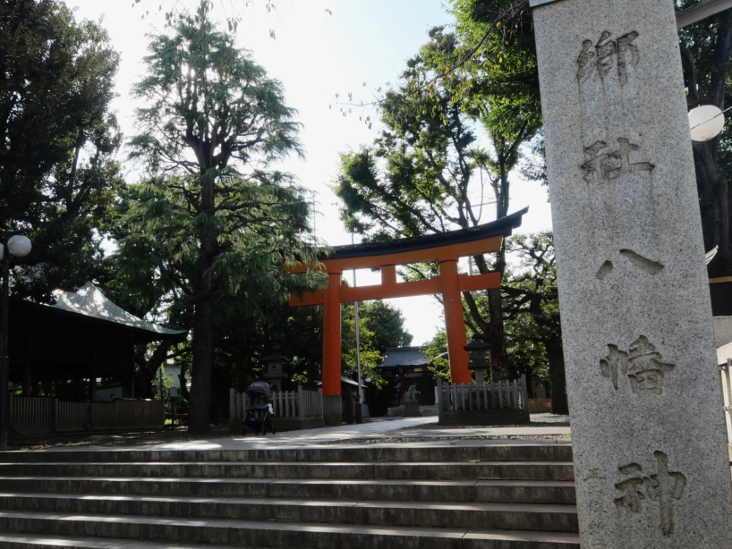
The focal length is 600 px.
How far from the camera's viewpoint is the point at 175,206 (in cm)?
1331

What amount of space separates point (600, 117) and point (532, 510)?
10.2 feet

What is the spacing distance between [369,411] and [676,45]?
119ft

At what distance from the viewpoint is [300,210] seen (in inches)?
558

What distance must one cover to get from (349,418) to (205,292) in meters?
8.24

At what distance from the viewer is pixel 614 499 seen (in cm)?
276

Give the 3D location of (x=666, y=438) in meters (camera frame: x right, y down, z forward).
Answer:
(1.32, 0.74, 2.75)

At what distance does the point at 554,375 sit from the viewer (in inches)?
891

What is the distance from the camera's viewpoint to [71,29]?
1334 cm

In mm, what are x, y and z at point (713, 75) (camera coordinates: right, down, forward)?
(6940, -3956, 13274)

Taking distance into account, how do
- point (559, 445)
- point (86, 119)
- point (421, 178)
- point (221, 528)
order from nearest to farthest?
point (221, 528)
point (559, 445)
point (86, 119)
point (421, 178)

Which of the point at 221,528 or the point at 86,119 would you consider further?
the point at 86,119

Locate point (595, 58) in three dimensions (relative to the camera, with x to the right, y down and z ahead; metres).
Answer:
(1.11, -1.05, 3.17)

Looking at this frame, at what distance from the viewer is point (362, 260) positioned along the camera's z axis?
18205 mm

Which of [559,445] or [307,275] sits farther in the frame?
[307,275]

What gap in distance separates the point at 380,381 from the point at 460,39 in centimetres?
2541

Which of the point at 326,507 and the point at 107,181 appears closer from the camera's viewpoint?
the point at 326,507

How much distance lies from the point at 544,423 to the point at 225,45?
12344 millimetres

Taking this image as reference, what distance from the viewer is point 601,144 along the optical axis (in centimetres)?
308

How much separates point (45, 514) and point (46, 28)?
10882 mm

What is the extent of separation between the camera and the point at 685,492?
8.85 ft

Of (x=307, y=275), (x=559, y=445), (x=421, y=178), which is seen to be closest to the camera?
(x=559, y=445)

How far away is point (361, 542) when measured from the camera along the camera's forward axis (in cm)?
465
